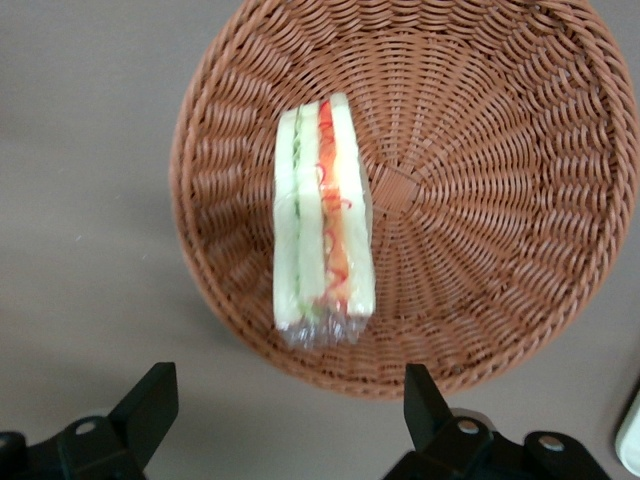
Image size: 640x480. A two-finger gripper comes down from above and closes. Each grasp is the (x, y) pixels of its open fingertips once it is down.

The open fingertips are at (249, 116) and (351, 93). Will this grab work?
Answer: No

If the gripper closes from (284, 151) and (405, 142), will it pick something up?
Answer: No

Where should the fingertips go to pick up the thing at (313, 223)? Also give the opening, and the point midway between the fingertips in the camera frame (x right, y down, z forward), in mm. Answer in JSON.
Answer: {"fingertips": [[256, 236], [390, 228]], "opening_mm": 72, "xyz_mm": [0, -7, 210]}

